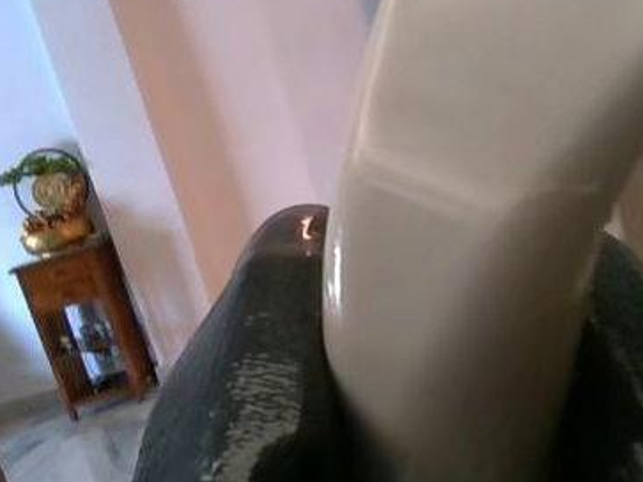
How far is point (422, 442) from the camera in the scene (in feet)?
0.20

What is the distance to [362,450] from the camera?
2.55 inches

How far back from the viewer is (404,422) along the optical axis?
6.2cm

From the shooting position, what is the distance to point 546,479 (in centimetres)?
6.3

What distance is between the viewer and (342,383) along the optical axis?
6.3 cm
